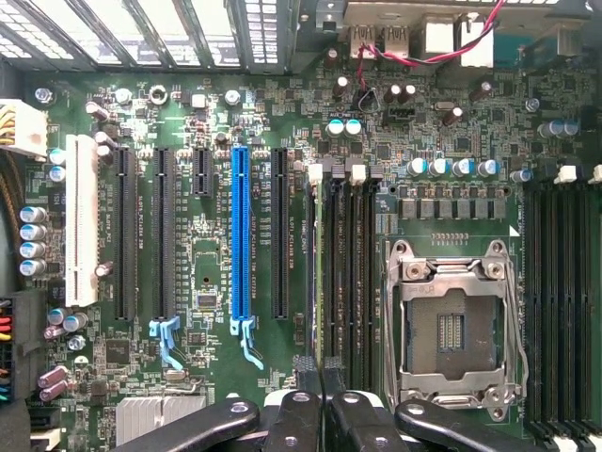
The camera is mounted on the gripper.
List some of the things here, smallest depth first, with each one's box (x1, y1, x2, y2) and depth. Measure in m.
- cylindrical capacitor: [40, 380, 69, 402]; 0.185 m
- white expansion slot: [65, 135, 98, 307]; 0.186 m
- cylindrical capacitor: [20, 259, 47, 277]; 0.188 m
- cylindrical capacitor: [20, 242, 46, 259]; 0.188 m
- cylindrical capacitor: [85, 101, 109, 121]; 0.188 m
- cylindrical capacitor: [20, 206, 47, 223]; 0.188 m
- cylindrical capacitor: [63, 313, 88, 332]; 0.189 m
- cylindrical capacitor: [38, 365, 68, 389]; 0.191 m
- black expansion slot: [111, 148, 138, 320]; 0.192 m
- black expansion slot: [152, 149, 176, 319]; 0.192 m
- cylindrical capacitor: [332, 76, 349, 98]; 0.193 m
- cylindrical capacitor: [384, 84, 402, 104]; 0.197 m
- black expansion slot: [271, 148, 290, 319]; 0.197 m
- cylindrical capacitor: [326, 120, 344, 137]; 0.198 m
- cylindrical capacitor: [468, 81, 493, 102]; 0.198 m
- cylindrical capacitor: [442, 106, 463, 126]; 0.198 m
- cylindrical capacitor: [406, 157, 427, 176]; 0.202 m
- cylindrical capacitor: [428, 158, 448, 177]; 0.202 m
- cylindrical capacitor: [452, 158, 472, 177]; 0.203 m
- cylindrical capacitor: [477, 159, 498, 177]; 0.203 m

